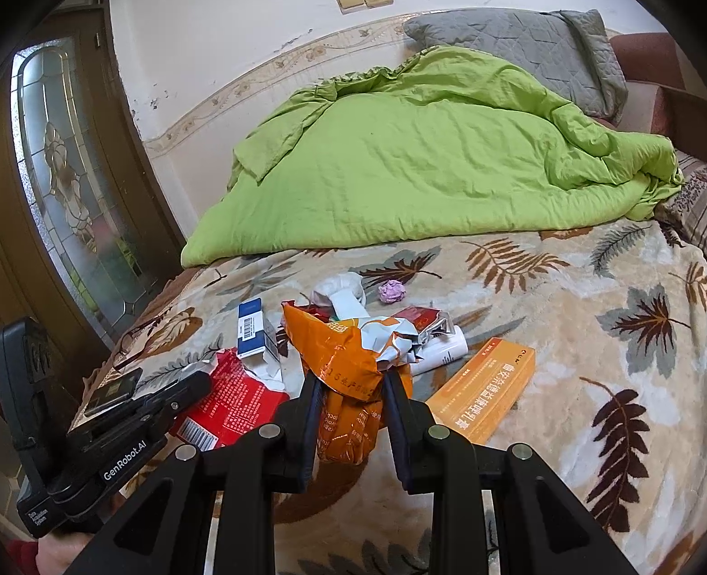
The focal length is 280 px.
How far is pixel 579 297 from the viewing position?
0.794 ft

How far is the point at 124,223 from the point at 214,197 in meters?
0.40

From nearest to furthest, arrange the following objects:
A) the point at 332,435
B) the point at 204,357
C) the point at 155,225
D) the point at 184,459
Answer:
the point at 184,459 < the point at 332,435 < the point at 204,357 < the point at 155,225

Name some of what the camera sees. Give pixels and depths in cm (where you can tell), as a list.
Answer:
- grey pillow (519,41)
- dark phone (111,392)
- crumpled orange snack bag (346,356): 11.3 cm
- purple paper ball (392,291): 33.0 cm
- glass-panelled wooden door (64,174)
- orange box (487,392): 17.6 cm

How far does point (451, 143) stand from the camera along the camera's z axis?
493 millimetres

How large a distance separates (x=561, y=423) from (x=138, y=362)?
1.997ft

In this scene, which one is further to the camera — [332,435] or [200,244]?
[200,244]

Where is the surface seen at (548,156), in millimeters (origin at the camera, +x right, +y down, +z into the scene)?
(403, -279, 428)

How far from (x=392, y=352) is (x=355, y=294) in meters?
0.21

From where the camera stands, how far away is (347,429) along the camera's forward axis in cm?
10.7

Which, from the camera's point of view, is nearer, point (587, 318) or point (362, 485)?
point (362, 485)

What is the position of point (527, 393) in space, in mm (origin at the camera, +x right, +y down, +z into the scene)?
(141, 83, 181)

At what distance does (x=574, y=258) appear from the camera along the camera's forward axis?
0.30m

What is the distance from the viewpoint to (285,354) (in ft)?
1.03

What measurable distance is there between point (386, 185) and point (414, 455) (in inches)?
20.08

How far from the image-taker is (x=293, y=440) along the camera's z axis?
0.242 feet

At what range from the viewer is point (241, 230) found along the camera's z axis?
23.08 inches

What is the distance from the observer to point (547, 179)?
439 millimetres
